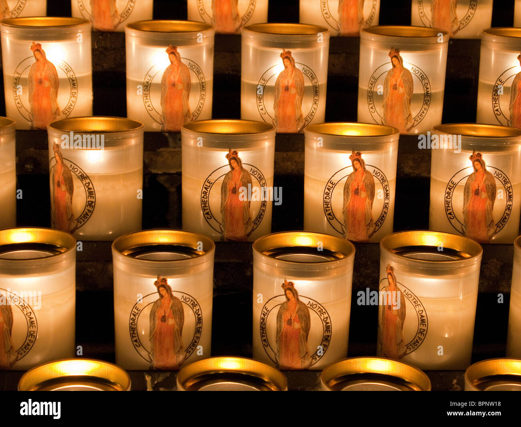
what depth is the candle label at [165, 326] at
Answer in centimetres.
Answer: 66.7 centimetres
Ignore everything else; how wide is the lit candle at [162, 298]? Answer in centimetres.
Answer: 5.7 centimetres
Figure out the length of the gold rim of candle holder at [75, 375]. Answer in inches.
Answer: 2.3 inches
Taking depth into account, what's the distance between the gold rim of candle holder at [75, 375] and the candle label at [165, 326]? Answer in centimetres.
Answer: 6.2 centimetres
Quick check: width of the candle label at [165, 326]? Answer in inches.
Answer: 1.7 inches
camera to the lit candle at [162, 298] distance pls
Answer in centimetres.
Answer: 66.2 centimetres
